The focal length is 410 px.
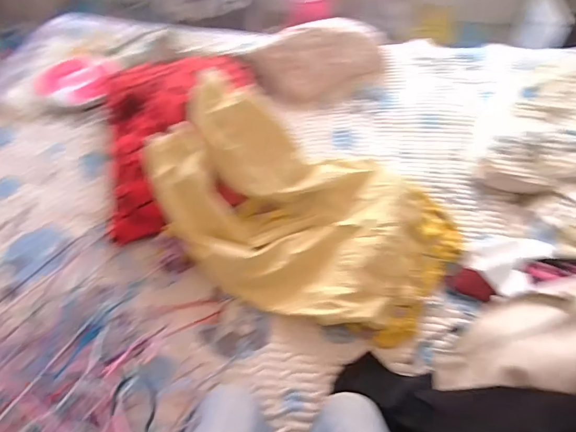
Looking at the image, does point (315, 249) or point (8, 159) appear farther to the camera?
point (8, 159)

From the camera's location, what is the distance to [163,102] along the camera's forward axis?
3.470 ft

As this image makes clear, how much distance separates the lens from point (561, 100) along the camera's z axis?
1.168 m

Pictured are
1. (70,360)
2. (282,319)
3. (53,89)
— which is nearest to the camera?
(70,360)

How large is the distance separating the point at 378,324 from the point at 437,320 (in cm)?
13.0

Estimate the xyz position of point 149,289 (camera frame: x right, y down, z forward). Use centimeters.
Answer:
(-29.5, 15.7, 87.5)

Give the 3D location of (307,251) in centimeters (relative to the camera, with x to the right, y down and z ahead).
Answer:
(4.4, 8.1, 93.9)

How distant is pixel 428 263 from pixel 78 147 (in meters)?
1.003

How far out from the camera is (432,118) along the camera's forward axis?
4.167 ft

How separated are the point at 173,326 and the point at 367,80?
0.985 meters

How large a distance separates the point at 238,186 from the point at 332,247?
0.262 meters

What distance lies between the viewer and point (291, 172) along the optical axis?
39.69 inches

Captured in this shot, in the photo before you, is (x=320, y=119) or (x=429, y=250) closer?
(x=429, y=250)

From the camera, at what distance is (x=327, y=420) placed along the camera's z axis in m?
0.700

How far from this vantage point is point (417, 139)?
4.000 feet

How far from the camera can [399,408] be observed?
28.23 inches

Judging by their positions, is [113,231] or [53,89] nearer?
[113,231]

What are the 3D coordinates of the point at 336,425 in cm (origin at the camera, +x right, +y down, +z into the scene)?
(8.0, 34.3, 67.2)

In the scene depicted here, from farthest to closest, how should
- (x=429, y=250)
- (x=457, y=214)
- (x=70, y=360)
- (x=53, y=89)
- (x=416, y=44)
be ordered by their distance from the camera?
1. (x=416, y=44)
2. (x=53, y=89)
3. (x=457, y=214)
4. (x=429, y=250)
5. (x=70, y=360)

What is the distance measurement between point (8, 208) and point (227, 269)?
588 mm

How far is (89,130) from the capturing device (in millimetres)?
1215

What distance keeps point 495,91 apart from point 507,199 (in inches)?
16.37

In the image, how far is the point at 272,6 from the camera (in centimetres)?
184.4
